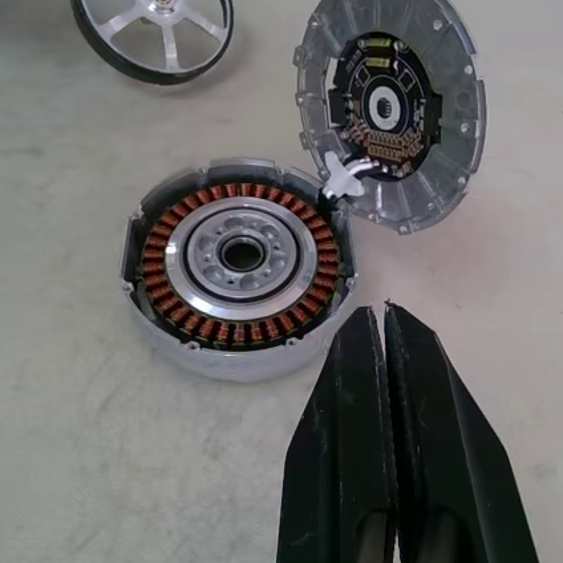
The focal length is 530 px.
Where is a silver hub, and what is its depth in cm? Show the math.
Position in the image: (239, 256)
Opposite edges: (165, 258), (316, 258)
Apparent span = 316 - 165 = 151 px
Actual span ≈ 5.7 cm
Distance = focal length · actual span / apparent span = 530 · 5.7 / 151 = 20.0 cm
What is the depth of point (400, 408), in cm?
7.5
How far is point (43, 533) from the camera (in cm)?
16.2
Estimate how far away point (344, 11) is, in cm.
18.3
